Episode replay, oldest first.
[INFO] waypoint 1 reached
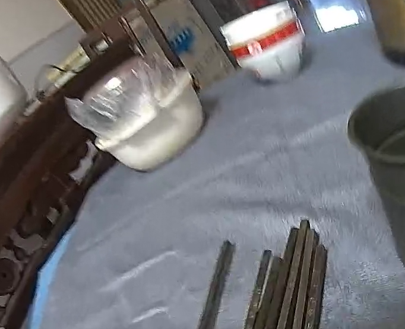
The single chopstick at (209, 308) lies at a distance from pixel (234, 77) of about 54.3 centimetres.
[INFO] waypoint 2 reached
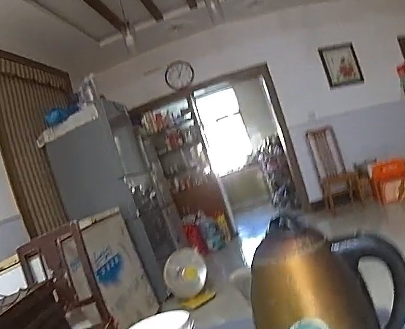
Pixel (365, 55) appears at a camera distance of 438.4 centimetres.
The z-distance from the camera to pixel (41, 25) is 299.3 centimetres.
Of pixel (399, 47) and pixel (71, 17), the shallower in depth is pixel (71, 17).
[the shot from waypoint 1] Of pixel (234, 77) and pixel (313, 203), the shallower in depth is pixel (313, 203).
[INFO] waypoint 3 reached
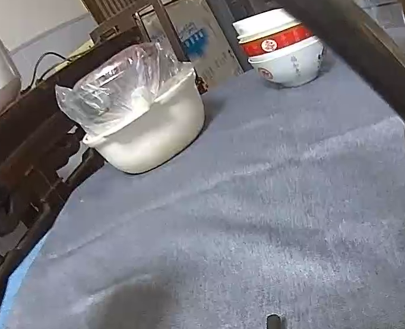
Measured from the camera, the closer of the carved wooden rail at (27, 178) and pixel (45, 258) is pixel (45, 258).
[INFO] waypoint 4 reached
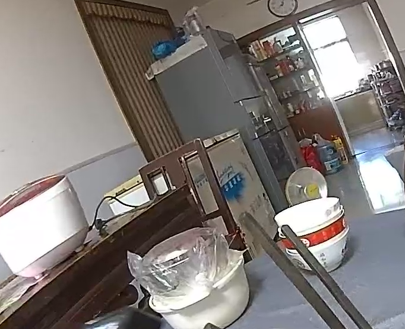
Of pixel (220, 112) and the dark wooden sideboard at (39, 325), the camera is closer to the dark wooden sideboard at (39, 325).
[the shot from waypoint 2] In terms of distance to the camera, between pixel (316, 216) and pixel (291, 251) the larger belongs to pixel (316, 216).
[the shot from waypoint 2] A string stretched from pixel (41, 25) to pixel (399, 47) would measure 422.2 centimetres.
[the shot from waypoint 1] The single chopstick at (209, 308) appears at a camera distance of 27.9 centimetres.
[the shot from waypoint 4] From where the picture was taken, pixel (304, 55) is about 445.5 centimetres away.
